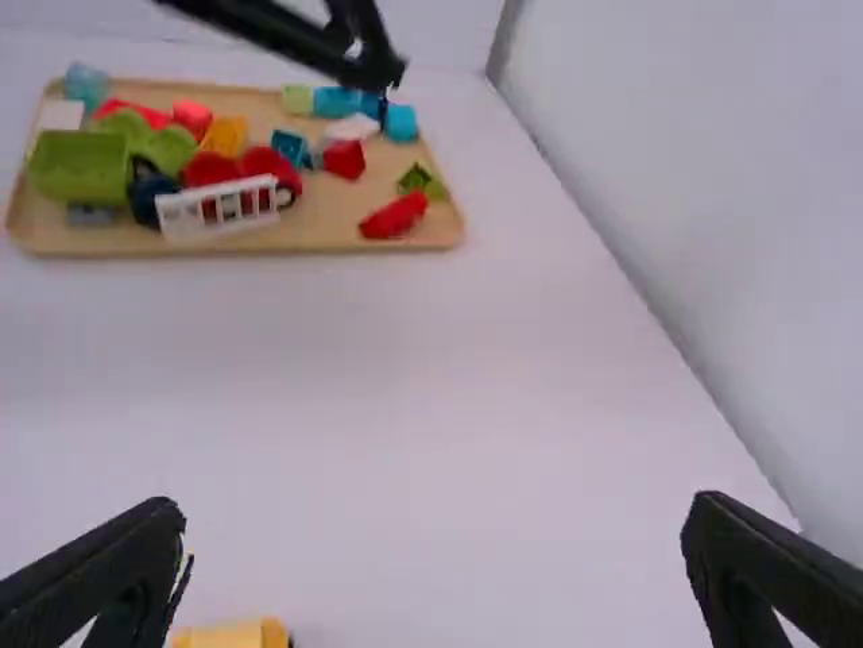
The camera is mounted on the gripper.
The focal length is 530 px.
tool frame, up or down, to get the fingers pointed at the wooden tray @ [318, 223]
Down.
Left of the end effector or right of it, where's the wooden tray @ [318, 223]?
Left.
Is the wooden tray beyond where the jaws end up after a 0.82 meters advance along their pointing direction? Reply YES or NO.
NO.
